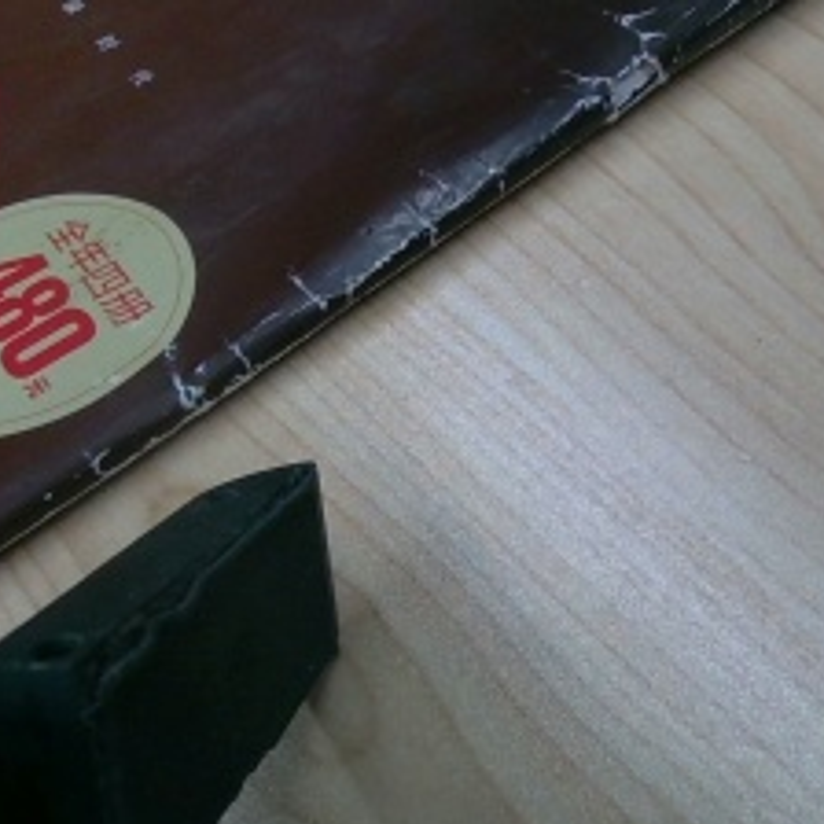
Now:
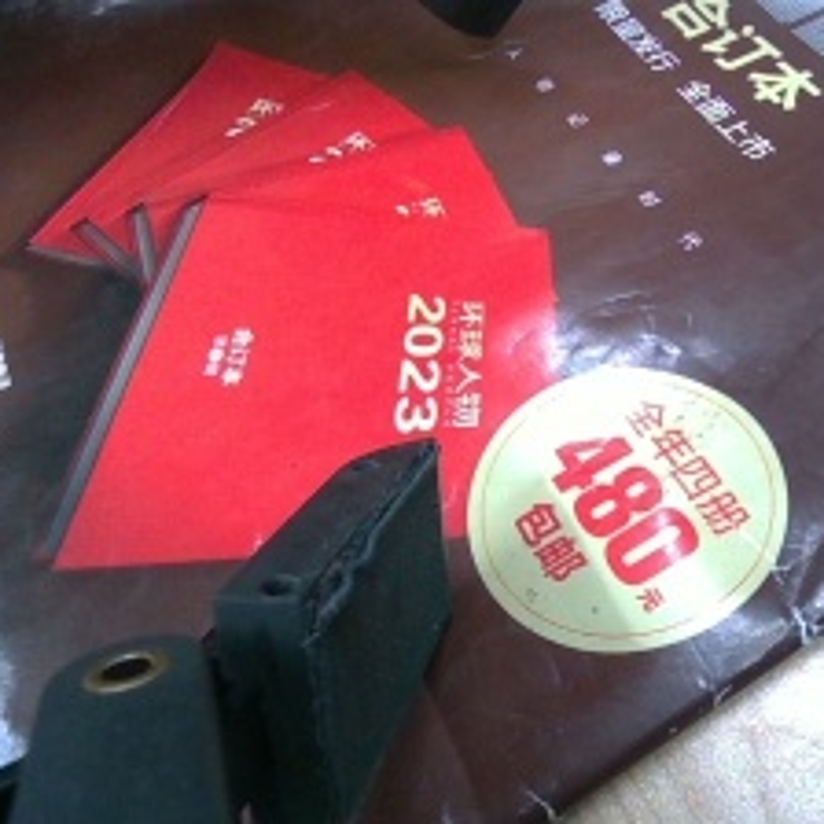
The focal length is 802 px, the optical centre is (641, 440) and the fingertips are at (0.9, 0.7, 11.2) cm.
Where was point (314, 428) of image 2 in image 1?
out of view
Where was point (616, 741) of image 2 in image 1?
out of view
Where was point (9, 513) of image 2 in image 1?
out of view
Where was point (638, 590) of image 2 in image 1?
[26, 381]
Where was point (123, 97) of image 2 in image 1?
out of view
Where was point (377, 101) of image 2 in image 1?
out of view
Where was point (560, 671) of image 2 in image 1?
out of view
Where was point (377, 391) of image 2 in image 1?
out of view
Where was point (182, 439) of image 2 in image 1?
out of view
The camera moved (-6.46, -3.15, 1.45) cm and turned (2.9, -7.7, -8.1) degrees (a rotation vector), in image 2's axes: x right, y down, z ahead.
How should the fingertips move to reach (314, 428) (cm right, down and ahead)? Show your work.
Match in image 1: out of view, so can't triangulate
Estimated depth ~ 10.5 cm
Right of the camera = (x - centre x) * depth / focal length = (314 - 641) * 10.5 / 802 = -4.3 cm
Down from the camera = (y - centre y) * depth / focal length = (428 - 440) * 10.5 / 802 = -0.2 cm
From the fingertips = (right, down, depth) - fingertips = (-4.3, -0.2, 10.5) - (0.9, 0.7, 11.2) = (-5.2, -0.9, -0.7) cm
If I closed now, would that point be between the fingertips? no
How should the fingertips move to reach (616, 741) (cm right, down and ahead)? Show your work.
Match in image 1: out of view, so can't triangulate
Estimated depth ~ 9.3 cm
Right of the camera = (x - centre x) * depth / focal length = (616 - 641) * 9.3 / 802 = -0.3 cm
Down from the camera = (y - centre y) * depth / focal length = (741 - 440) * 9.3 / 802 = 3.5 cm
From the fingertips = (right, down, depth) - fingertips = (-0.3, 3.5, 9.3) - (0.9, 0.7, 11.2) = (-1.2, 2.8, -1.9) cm
If I closed now, would that point be between the fingertips? no
